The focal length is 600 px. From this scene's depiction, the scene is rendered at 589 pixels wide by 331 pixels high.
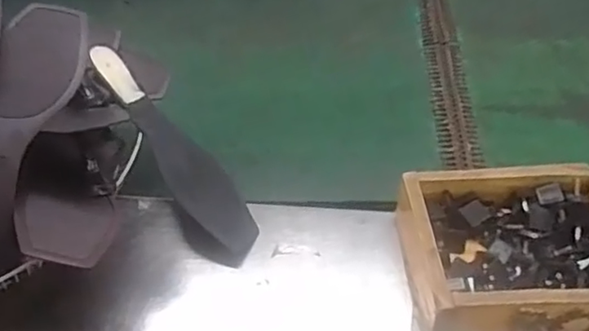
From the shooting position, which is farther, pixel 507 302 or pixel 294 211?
pixel 294 211

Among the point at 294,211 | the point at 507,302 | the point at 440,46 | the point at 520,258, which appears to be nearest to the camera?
the point at 507,302

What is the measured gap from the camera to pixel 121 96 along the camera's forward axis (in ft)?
1.941

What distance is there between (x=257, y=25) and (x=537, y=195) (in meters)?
0.501

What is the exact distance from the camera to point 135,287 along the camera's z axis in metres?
0.547

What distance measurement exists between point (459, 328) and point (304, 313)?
0.441 ft

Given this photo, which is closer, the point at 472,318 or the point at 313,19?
the point at 472,318

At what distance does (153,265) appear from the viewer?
1.848 ft

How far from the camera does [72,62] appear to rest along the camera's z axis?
0.505 metres

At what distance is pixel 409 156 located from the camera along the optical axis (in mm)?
672

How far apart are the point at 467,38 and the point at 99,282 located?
59.6 centimetres

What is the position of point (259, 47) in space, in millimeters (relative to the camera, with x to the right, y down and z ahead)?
(-52, -168, 855)

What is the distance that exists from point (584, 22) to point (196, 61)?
553mm

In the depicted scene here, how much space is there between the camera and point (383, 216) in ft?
2.012

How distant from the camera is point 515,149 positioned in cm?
70.1

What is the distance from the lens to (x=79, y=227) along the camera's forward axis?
0.458 m

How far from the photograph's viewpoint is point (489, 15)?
90.3cm

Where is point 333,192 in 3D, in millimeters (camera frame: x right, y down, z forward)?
(40, 29, 651)

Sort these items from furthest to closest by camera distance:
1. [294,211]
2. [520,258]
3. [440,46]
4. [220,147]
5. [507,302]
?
[440,46] > [220,147] > [294,211] > [520,258] > [507,302]

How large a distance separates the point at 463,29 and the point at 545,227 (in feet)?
1.331

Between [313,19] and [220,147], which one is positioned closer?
[220,147]

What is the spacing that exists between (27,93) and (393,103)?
0.434 m

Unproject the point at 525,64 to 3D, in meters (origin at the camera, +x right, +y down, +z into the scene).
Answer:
(0.301, -0.132, 0.818)
